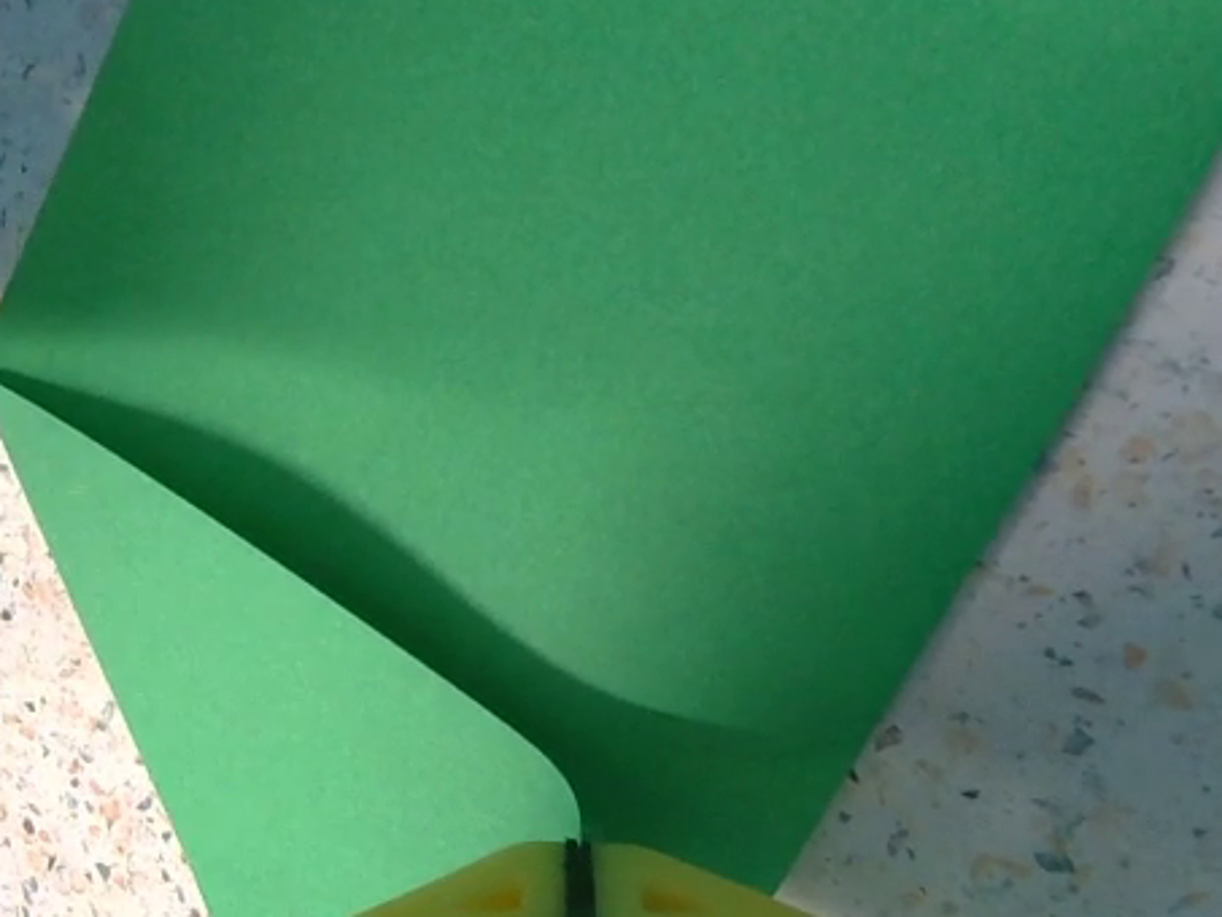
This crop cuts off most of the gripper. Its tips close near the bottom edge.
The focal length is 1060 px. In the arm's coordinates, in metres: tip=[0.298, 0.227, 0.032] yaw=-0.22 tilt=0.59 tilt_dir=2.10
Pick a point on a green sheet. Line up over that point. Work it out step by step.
Green sheet: pixel (592, 268)
Where the gripper would land: (654, 835)
Gap right in the picture ≈ -0.005 m
Gap up in the picture ≈ 0.057 m
Picture right, in the arm's axes = (cos(yaw), sin(yaw)) = (cos(-0.22), sin(-0.22)) = (0.976, -0.218)
Picture up, in the arm's axes = (-sin(yaw), cos(yaw)) = (0.218, 0.976)
Move = gap right × picture right + gap up × picture up = -0.005 × (0.976, -0.218) + 0.057 × (0.218, 0.976) = (0.008, 0.057) m
New position = tip + move = (0.298, 0.227) + (0.008, 0.057) = (0.306, 0.284) m
Length of the move = √(0.008² + 0.057²) = 0.058 m
Lined up before the move (within 0.02 m)? 0.058 ≥ 0.02, so no
